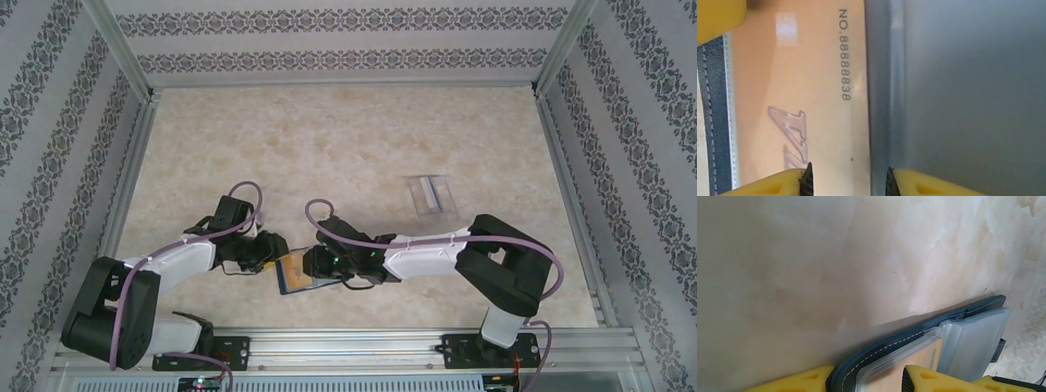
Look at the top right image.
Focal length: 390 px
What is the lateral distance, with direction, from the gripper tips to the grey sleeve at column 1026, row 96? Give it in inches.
For the grey sleeve at column 1026, row 96: 1.6 in to the right.
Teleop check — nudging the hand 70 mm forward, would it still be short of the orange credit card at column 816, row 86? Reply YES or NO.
NO.
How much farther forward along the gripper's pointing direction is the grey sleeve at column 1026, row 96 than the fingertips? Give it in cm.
About 0.6 cm along the axis.
